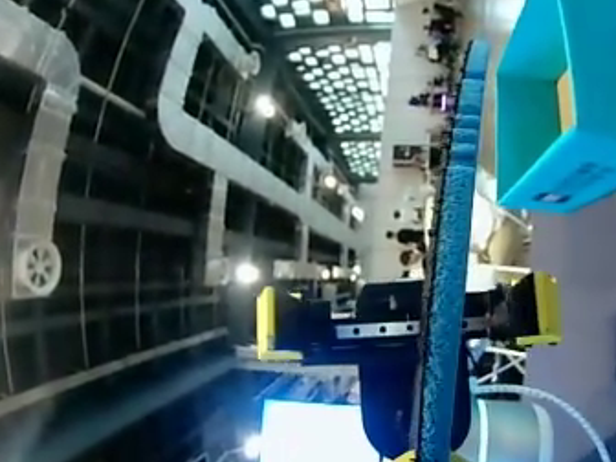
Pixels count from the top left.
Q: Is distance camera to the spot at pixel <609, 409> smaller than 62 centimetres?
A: Yes.
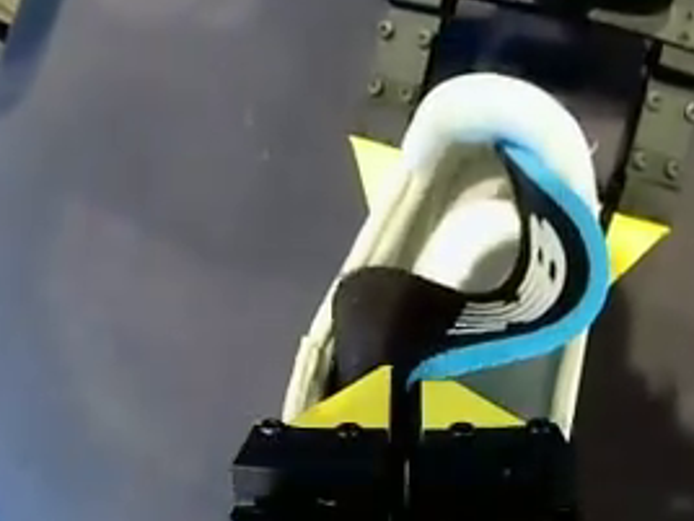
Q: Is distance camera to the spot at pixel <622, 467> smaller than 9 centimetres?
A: No.
